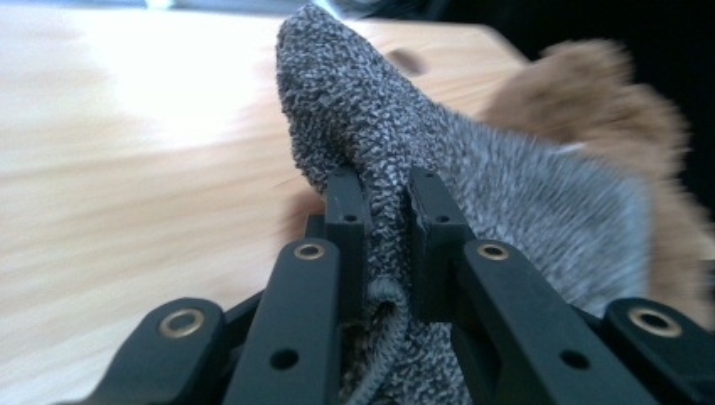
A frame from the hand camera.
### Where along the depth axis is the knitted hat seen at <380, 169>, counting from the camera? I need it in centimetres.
10.3 centimetres from the camera.

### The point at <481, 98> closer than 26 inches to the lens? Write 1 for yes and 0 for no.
1

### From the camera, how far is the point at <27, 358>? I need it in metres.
Somewhere near 0.153 metres.

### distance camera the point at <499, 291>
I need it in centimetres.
Maybe 6.4 centimetres.

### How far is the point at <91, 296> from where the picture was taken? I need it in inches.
6.9 inches from the camera.

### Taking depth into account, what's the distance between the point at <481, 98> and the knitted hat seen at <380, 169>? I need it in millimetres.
The distance is about 390 millimetres.

